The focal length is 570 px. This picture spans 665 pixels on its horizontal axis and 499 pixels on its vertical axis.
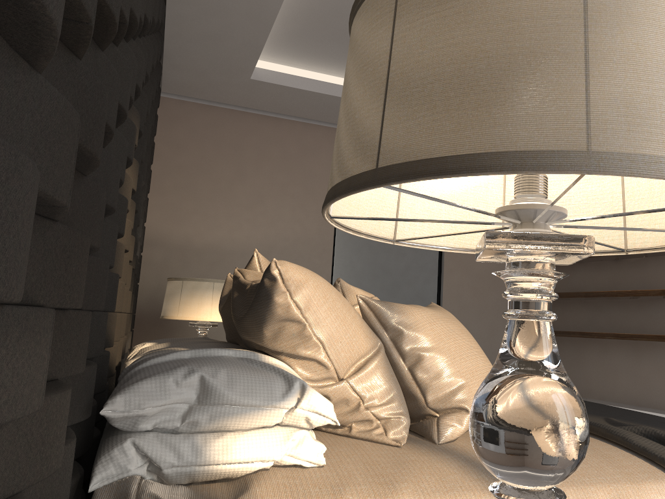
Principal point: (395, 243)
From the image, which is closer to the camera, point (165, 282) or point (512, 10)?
point (512, 10)

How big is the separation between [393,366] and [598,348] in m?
3.68

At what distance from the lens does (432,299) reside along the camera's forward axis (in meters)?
4.93

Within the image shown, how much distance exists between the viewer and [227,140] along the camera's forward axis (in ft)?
14.3

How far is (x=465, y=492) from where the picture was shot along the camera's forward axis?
3.91 ft

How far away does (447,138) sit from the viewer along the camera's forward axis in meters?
0.45

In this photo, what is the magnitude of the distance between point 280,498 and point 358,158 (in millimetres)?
785

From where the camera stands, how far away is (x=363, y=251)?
15.6 feet

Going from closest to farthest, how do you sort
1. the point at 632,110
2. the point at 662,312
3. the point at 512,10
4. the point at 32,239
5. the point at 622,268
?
the point at 632,110
the point at 512,10
the point at 32,239
the point at 662,312
the point at 622,268

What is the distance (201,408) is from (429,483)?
19.4 inches

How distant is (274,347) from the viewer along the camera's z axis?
1.41 meters

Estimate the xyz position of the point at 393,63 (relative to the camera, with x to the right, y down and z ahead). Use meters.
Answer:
(0.00, -0.16, 0.50)

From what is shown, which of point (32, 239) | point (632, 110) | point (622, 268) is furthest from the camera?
point (622, 268)

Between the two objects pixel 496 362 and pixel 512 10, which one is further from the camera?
pixel 496 362

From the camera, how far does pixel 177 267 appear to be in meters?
4.13

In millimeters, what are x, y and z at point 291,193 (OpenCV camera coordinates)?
(-821, -394, 4511)

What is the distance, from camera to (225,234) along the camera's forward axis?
429cm

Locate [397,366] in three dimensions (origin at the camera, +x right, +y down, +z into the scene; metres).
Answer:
(0.01, 0.34, 1.56)

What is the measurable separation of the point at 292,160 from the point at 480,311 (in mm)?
2064

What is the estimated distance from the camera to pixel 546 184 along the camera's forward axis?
2.08 feet

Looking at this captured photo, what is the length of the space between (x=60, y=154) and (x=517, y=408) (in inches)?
19.7

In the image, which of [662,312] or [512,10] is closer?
[512,10]

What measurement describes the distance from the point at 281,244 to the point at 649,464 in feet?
11.1
